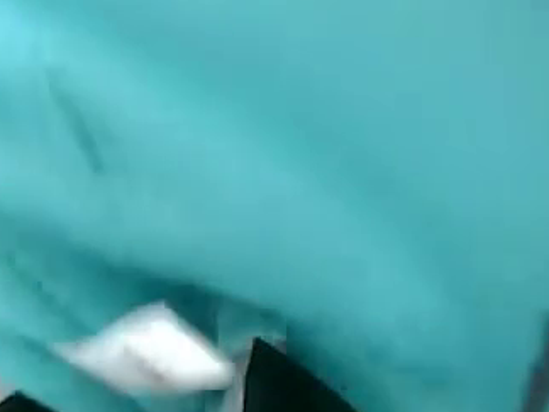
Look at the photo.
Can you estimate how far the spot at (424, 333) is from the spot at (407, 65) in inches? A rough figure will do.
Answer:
2 in
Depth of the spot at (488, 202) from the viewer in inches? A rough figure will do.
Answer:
5 in
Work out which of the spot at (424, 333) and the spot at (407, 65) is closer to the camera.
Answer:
The spot at (407, 65)
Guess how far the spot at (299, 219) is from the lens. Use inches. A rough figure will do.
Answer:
5 in
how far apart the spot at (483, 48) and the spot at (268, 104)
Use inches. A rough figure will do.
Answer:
1 in
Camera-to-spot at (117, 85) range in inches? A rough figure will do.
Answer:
4 in
